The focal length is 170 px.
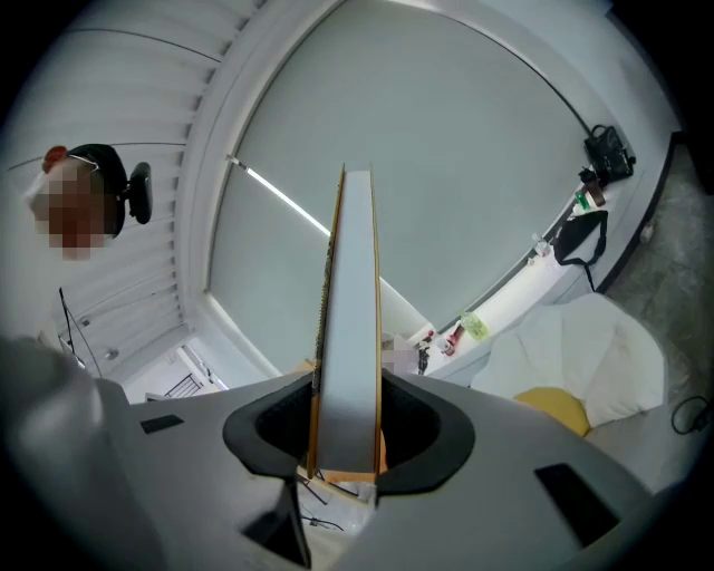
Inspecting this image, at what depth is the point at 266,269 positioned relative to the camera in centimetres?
118.5

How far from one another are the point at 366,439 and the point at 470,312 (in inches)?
38.32

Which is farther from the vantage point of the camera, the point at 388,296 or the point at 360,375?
the point at 388,296

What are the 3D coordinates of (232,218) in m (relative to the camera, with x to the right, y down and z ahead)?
(-0.956, -0.501, 1.092)

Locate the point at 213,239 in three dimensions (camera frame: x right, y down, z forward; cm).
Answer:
(-129.1, -39.4, 124.1)

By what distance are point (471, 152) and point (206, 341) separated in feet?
9.993

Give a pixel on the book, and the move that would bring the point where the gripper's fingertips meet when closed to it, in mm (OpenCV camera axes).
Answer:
(348,335), offset (3, -24, -16)

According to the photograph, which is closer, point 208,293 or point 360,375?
point 360,375

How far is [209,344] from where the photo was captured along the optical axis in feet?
5.634

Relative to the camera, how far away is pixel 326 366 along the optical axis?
81 mm

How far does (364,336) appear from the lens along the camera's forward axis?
9.1cm

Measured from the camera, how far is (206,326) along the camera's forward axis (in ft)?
5.081

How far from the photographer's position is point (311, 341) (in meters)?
1.354

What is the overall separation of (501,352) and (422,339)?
1.561ft

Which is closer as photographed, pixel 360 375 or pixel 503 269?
pixel 360 375

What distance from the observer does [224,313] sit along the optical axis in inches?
64.29

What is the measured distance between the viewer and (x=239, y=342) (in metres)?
1.588

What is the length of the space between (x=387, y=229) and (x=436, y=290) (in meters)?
0.441
